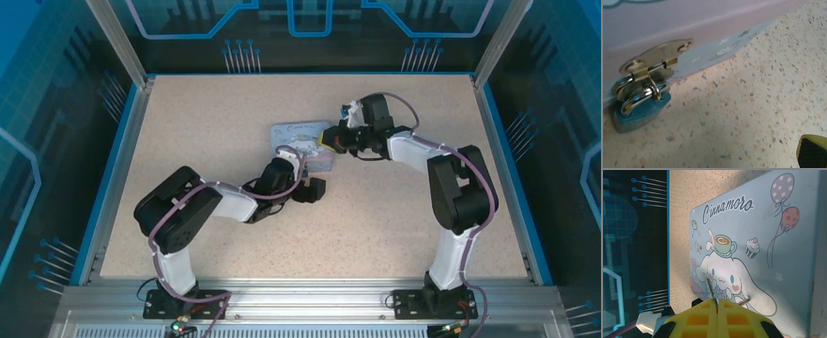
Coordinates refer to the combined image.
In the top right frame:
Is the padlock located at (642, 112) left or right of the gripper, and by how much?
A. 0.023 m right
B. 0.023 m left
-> B
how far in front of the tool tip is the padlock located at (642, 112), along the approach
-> 0.006 m.
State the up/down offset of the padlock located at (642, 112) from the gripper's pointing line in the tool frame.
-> 0.013 m up.
